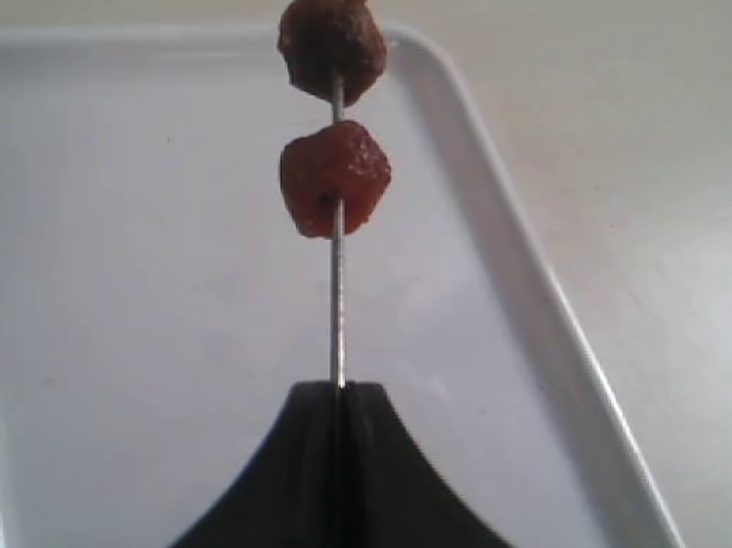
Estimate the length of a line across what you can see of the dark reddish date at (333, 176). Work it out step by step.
True size ≈ 2.0 cm
Endpoints: (316, 133), (356, 229)
Apparent size = sqrt((356 - 316)^2 + (229 - 133)^2) = 104 px
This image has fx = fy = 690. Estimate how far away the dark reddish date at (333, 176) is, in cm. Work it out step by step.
Depth = focal length * true size / apparent size = 690 * 2.0 / 104 = 13.3 cm
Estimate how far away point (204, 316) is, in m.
0.204
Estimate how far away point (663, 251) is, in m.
0.275
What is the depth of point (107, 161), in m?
0.216
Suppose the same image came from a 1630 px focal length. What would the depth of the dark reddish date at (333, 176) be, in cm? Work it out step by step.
Depth = focal length * true size / apparent size = 1630 * 2.0 / 104 = 31.3 cm
